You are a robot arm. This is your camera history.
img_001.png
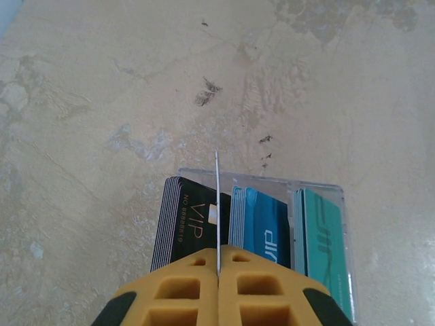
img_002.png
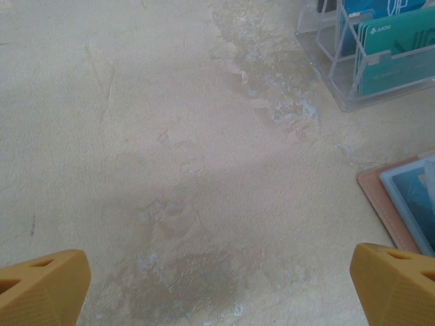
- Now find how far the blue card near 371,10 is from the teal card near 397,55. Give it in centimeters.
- 4.3 centimetres
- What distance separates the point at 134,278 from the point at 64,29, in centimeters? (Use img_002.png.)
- 22.7 centimetres
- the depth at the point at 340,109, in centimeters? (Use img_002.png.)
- 22.9 centimetres
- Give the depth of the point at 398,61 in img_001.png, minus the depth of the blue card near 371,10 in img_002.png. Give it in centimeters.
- 4.2 centimetres
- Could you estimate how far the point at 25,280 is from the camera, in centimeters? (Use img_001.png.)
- 20.0 centimetres
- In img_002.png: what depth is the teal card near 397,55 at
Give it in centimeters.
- 20.5 centimetres
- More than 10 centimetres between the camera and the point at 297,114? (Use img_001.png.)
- Yes
